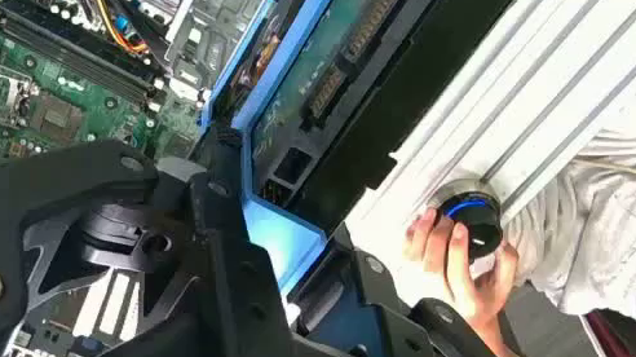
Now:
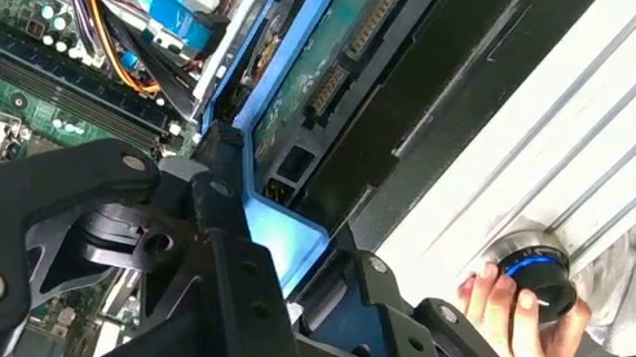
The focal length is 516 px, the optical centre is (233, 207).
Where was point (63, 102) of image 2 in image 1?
[67, 62]
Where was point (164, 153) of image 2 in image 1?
[151, 105]
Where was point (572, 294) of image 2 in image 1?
[499, 232]
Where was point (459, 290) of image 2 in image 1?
[406, 233]
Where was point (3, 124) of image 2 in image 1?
[16, 82]
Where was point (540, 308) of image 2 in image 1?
[473, 244]
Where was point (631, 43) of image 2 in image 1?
[538, 15]
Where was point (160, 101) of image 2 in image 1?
[147, 61]
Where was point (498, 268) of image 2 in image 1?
[437, 210]
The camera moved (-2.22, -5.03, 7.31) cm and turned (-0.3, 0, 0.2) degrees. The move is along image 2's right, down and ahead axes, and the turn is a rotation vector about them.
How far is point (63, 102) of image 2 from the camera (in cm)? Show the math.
In image 1: (67, 62)
Lens distortion: small
With the camera's turn undone = (67, 62) rotated by (0.3, 0, -0.2) degrees = (66, 60)
Parallax in y = 60 - 102 = -42 px
Pixels from centre = 60 - 207 = -147 px
Depth = (focal length × move down - pixels from centre × move ahead) / parallax = (516 × (-5.03) - (-147) × 7.31) / (-42) = (-2595.48 - (-1074.57)) / (-42) = -1520.91 / (-42) = 36.2 cm
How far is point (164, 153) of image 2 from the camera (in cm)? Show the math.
In image 1: (151, 105)
Lens distortion: small
With the camera's turn undone = (151, 105) rotated by (0.3, 0, -0.2) degrees = (151, 102)
Parallax in y = 102 - 153 = -51 px
Pixels from centre = 102 - 207 = -105 px
Depth = (focal length × move down - pixels from centre × move ahead) / parallax = (516 × (-5.03) - (-105) × 7.31) / (-51) = (-2595.48 - (-767.55)) / (-51) = -1827.93 / (-51) = 35.8 cm
